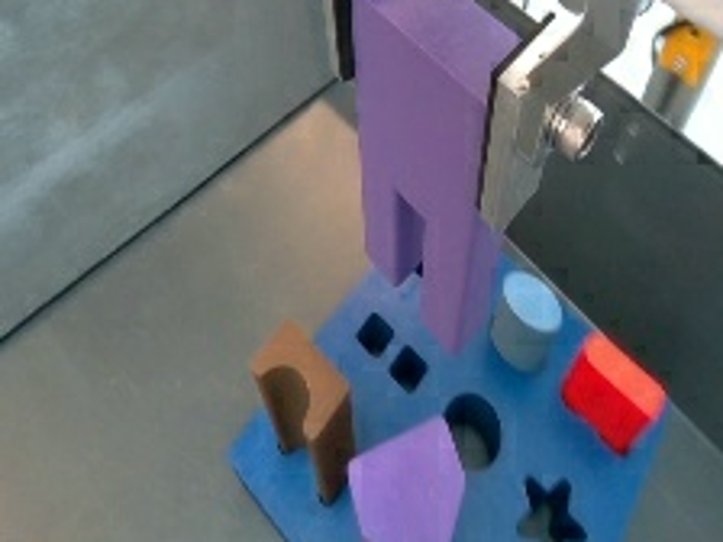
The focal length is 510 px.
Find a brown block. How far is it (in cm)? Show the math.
Location: (305, 395)
Edges: (280, 329), (341, 485)
Size in pixels = √((341 − 280)² + (485 − 329)²) = 168 px
Real size ≈ 9.8 cm
Depth = focal length × real size / size in pixels = 510 × 9.8 / 168 = 29.8 cm
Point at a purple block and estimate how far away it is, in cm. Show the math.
Location: (408, 488)
Edges: (358, 529), (459, 495)
Size in pixels = √((459 − 358)² + (529 − 495)²) = 107 px
Real size ≈ 4.9 cm
Depth = focal length × real size / size in pixels = 510 × 4.9 / 107 = 23.4 cm
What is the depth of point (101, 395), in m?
0.407
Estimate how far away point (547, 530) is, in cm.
35.6
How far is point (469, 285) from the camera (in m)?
0.166
